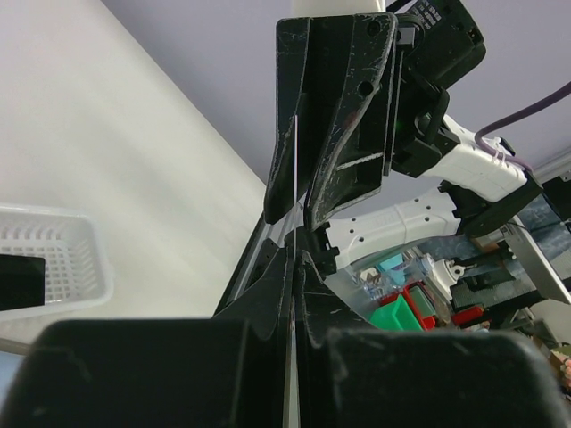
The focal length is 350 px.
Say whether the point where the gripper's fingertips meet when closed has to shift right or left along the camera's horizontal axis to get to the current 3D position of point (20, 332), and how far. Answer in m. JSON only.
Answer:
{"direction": "left", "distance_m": 0.241}

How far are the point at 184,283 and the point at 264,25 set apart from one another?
1.679 feet

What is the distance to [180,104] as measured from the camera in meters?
0.69

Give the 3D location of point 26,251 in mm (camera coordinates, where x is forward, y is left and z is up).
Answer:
(341, 261, -36)

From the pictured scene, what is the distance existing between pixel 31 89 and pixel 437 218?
0.57 meters

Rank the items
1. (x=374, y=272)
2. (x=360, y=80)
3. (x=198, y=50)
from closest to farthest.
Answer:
(x=360, y=80)
(x=198, y=50)
(x=374, y=272)

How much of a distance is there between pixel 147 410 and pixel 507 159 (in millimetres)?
500

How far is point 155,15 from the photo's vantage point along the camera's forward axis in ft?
2.28

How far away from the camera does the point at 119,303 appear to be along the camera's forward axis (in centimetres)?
39.0

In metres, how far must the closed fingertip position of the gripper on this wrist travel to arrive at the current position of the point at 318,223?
0.03

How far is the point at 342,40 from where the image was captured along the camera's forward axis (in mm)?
197

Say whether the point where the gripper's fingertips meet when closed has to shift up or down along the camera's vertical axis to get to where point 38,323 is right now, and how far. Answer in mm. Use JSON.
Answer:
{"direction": "down", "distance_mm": 82}

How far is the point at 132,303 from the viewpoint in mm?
402

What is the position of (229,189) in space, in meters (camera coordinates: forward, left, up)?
(0.676, 0.117, 0.049)

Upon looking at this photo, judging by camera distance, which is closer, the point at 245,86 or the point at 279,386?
the point at 279,386

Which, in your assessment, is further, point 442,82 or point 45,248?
point 45,248

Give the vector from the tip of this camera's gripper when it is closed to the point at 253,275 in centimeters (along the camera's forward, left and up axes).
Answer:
(42.7, 6.1, -8.1)

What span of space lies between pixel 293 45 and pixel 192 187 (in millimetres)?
428

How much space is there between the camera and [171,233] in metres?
0.50

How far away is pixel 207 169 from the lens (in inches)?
25.65

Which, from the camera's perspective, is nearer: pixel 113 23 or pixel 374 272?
pixel 113 23

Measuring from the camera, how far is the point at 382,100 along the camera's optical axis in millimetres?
203

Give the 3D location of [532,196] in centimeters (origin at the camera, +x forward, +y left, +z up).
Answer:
(45.4, -31.9, 2.4)

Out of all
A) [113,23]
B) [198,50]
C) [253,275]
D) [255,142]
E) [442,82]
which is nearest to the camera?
[442,82]

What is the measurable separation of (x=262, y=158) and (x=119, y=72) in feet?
1.14

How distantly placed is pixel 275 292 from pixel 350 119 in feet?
0.38

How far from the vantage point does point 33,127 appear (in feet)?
1.35
